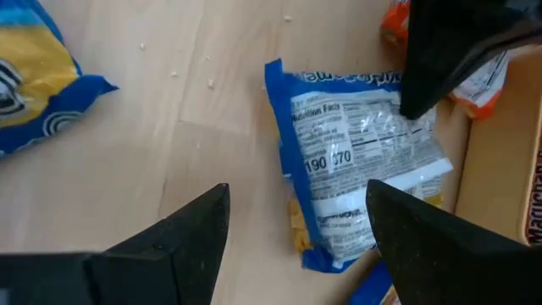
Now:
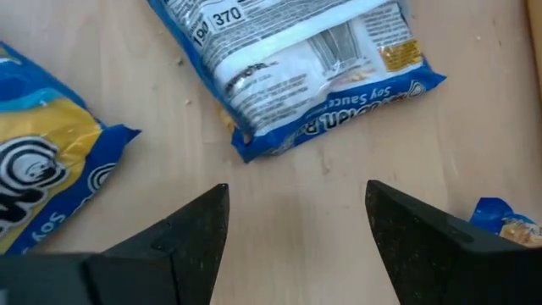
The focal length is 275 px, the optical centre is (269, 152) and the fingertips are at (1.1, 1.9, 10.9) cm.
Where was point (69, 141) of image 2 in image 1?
[37, 76]
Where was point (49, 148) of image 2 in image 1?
[12, 77]
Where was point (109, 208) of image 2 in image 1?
[60, 156]
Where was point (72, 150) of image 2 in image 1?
[38, 87]
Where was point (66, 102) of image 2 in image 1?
[45, 31]
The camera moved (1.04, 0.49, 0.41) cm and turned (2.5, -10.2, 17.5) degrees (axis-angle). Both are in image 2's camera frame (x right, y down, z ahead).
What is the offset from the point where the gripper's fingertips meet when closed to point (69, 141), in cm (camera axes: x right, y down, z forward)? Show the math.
Same point in image 1: (37, 76)
Lens distortion: small
Without the rotation = (37, 76) rotated by (-2.5, 10.2, -17.5) degrees = (103, 154)
Shift in x = 103 − 69 = 34 px
Pixels from centre = 103 − 269 = -166 px
Depth = (focal length × move right − pixels from centre × move ahead) ÷ shift = (275 × 1.04 − (-166) × 0.41) ÷ 34 = (286 − (-68.06)) ÷ 34 = 354.06 ÷ 34 = 10.4 cm
Right of the camera = (x − centre x) × depth ÷ focal length = (69 − 269) × 10.4 ÷ 275 = -7.6 cm
Down from the camera = (y − centre y) × depth ÷ focal length = (141 − 152) × 10.4 ÷ 275 = -0.4 cm
From the fingertips = (right, down, depth) − fingertips = (-7.6, -0.4, 10.4) − (1.1, 1.9, 10.9) = (-8.7, -2.3, -0.5) cm
Between the fingers? no
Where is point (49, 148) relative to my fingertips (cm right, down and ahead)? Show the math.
Same point in image 1: (12, 77)
Lens distortion: small
Without the rotation = (12, 77) rotated by (-2.5, 10.2, -17.5) degrees = (85, 161)
Shift in x = 85 − 49 = 36 px
Pixels from centre = 85 − 269 = -184 px
Depth = (focal length × move right − pixels from centre × move ahead) ÷ shift = (275 × 1.04 − (-184) × 0.41) ÷ 36 = (286 − (-75.44)) ÷ 36 = 361.44 ÷ 36 = 10.0 cm
Right of the camera = (x − centre x) × depth ÷ focal length = (49 − 269) × 10.0 ÷ 275 = -8.0 cm
Down from the camera = (y − centre y) × depth ÷ focal length = (148 − 152) × 10.0 ÷ 275 = -0.1 cm
From the fingertips = (right, down, depth) − fingertips = (-8.0, -0.1, 10.0) − (1.1, 1.9, 10.9) = (-9.1, -2.0, -0.9) cm
Between the fingers? no
